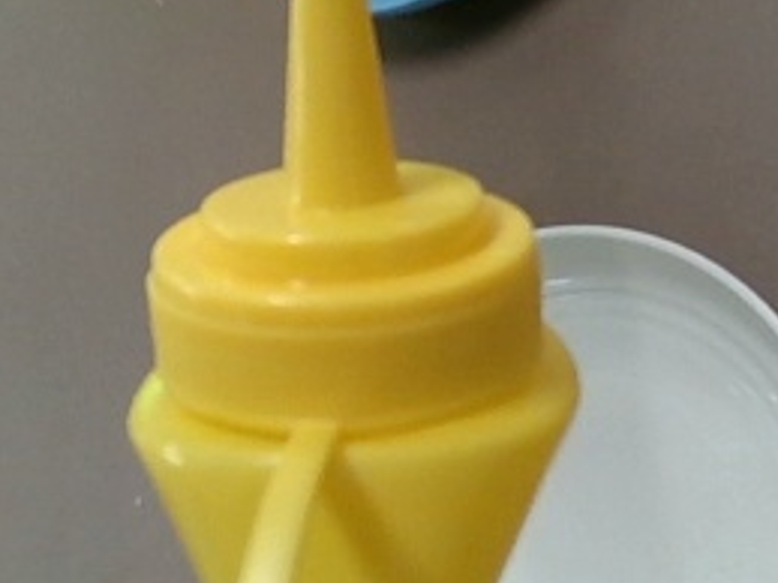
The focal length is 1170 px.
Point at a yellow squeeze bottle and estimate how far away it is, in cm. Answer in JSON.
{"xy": [352, 416], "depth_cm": 9.8}
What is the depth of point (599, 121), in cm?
38.8
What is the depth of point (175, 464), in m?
0.101
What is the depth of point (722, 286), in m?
0.320
